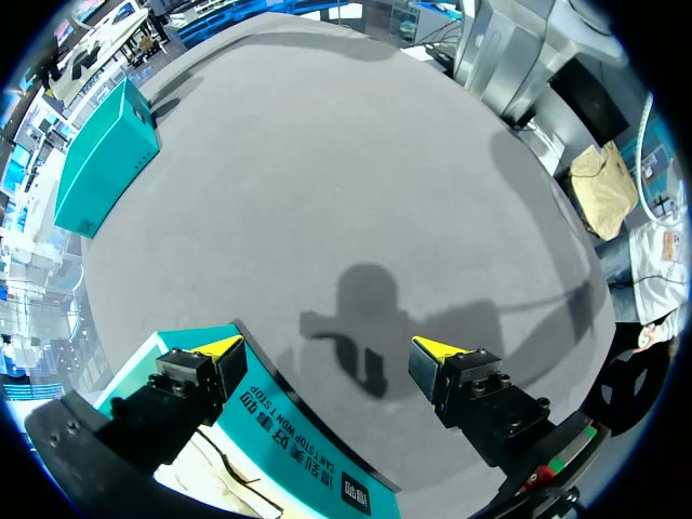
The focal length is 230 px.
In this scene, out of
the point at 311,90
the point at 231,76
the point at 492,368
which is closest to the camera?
the point at 492,368

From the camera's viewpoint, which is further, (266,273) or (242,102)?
(242,102)

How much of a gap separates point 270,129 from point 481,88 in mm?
704

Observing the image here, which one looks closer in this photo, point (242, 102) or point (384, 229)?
point (384, 229)

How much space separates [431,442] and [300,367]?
0.222 metres

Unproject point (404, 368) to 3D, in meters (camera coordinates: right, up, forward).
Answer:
(0.081, -0.135, 0.252)

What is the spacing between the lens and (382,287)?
272 mm

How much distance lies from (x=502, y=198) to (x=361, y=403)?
0.365 meters

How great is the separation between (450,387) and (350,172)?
0.292 m

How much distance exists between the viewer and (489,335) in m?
0.253

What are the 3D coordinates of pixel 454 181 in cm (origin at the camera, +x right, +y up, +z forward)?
(17.2, 11.6, 29.7)

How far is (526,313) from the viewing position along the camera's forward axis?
10.01 inches

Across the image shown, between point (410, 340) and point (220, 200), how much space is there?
32.9 cm

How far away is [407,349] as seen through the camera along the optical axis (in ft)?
0.841

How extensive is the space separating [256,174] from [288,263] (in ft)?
0.480

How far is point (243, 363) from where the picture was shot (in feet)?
0.332

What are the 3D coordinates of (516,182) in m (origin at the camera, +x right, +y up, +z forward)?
(0.309, 0.134, 0.294)

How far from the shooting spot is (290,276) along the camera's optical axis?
27.9cm

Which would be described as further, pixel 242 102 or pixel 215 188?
pixel 242 102

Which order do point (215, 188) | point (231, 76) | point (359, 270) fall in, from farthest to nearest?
point (231, 76) > point (215, 188) > point (359, 270)

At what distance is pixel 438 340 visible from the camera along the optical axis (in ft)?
0.842

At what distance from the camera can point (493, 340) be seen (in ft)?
0.823

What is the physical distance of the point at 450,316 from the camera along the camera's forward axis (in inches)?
10.29
